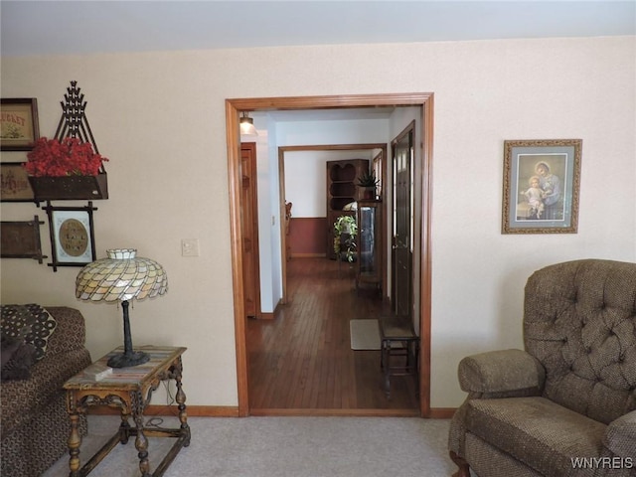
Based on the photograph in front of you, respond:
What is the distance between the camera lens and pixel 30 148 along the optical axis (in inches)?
106

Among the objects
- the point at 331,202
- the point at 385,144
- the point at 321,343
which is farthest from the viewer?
the point at 331,202

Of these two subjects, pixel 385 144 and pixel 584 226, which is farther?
pixel 385 144

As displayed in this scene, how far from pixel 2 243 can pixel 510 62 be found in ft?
11.3

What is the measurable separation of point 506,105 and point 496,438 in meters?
1.84

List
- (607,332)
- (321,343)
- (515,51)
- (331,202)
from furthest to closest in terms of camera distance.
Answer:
(331,202)
(321,343)
(515,51)
(607,332)

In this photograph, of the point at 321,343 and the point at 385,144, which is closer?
the point at 321,343

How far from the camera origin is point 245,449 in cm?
244

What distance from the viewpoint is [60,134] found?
2672 millimetres

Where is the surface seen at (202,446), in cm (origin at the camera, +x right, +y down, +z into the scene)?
(-69, 124, 247)

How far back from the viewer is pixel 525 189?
2.53 metres

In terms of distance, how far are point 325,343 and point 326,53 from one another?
107 inches

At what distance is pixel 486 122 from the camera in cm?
251

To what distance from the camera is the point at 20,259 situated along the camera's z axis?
280 centimetres

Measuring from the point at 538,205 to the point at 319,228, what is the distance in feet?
22.8

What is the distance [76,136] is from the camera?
8.73ft

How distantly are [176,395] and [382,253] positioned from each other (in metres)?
3.75

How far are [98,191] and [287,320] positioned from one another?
2828 mm

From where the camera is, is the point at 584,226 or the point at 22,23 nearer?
the point at 22,23

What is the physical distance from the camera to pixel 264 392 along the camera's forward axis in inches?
124

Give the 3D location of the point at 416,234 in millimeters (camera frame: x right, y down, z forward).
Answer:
(805, -36, 3375)

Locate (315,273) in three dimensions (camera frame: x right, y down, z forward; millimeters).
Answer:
(-46, 650, 7645)

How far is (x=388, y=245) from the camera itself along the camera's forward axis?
561 centimetres
